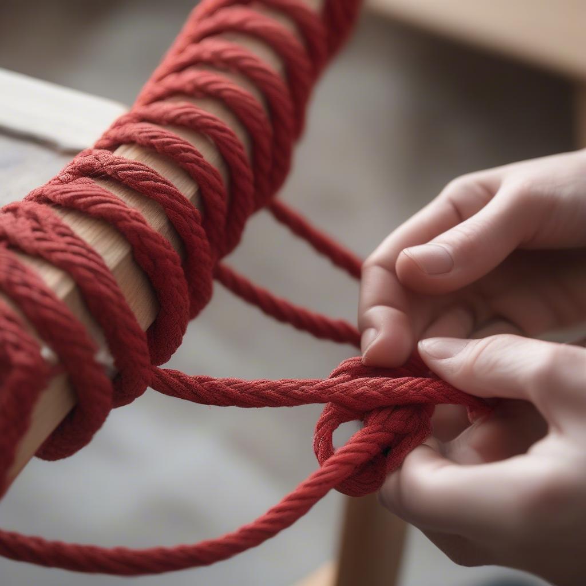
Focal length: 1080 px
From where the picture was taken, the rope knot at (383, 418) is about 318 millimetres away.
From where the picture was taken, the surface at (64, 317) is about 269 millimetres away.
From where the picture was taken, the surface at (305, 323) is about 394 millimetres away.
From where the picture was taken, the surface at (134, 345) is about 288 millimetres away.
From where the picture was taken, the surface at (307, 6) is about 378 millimetres away.
